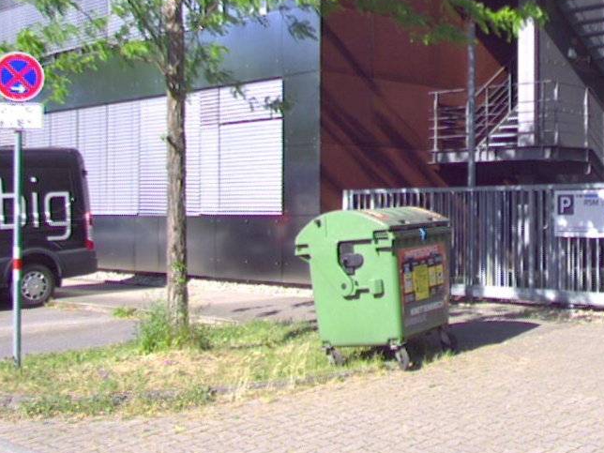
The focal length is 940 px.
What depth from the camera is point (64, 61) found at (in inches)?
419

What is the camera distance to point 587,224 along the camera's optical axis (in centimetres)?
1139

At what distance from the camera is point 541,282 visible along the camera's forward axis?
14.6 metres

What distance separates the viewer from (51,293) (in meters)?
15.7

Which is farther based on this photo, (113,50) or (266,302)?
(266,302)

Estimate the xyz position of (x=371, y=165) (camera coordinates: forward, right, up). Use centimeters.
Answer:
(1555, 120, 99)

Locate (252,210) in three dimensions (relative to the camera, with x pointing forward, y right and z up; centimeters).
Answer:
(1642, -78, 27)

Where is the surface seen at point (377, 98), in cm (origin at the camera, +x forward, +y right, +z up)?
(1563, 130, 208)

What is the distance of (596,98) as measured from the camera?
1523cm

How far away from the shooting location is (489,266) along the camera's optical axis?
41.5 ft

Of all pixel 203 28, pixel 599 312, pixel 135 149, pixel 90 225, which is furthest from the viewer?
pixel 135 149

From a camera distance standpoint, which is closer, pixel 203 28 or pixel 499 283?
pixel 203 28

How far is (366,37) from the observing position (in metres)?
15.5

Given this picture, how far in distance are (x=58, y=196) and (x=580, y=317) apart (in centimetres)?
872

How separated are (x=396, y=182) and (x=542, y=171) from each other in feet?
8.35

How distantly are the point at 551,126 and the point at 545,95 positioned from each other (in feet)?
2.28

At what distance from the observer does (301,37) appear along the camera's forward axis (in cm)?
1200

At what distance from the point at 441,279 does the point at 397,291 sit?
81 cm

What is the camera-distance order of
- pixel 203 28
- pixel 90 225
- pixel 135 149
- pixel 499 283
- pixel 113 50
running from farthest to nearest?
pixel 135 149 → pixel 90 225 → pixel 499 283 → pixel 203 28 → pixel 113 50

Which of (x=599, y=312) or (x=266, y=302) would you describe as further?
(x=266, y=302)

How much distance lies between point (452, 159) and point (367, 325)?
8.16 m

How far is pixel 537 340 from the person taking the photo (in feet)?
31.7

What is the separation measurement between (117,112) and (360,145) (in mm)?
6399
